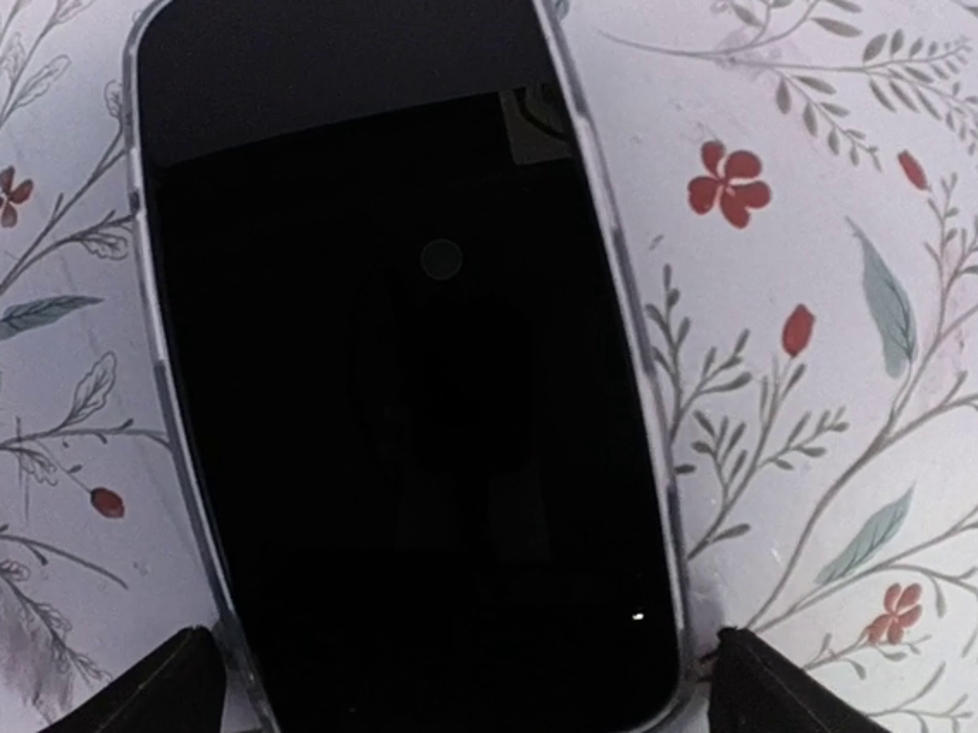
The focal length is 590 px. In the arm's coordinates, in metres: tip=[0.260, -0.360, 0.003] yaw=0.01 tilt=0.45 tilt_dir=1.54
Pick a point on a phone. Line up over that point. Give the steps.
Phone: pixel (403, 367)
Where the gripper would land: (463, 670)
Offset right in the picture: about -0.009 m
Offset up in the picture: about 0.052 m
Picture right, in the arm's axes = (cos(yaw), sin(yaw)) = (cos(0.01), sin(0.01)) = (1.000, 0.010)
Picture up, in the arm's axes = (-sin(yaw), cos(yaw)) = (-0.010, 1.000)
Move = offset right * picture right + offset up * picture up = -0.009 * (1.000, 0.010) + 0.052 * (-0.010, 1.000) = (-0.010, 0.052) m
Target = tip + move = (0.260, -0.360) + (-0.010, 0.052) = (0.250, -0.308) m
Distance to move = sqrt((-0.010)^2 + 0.052^2) = 0.053 m
Already lined up (within 0.02 m)? 0.053 >= 0.02, so no
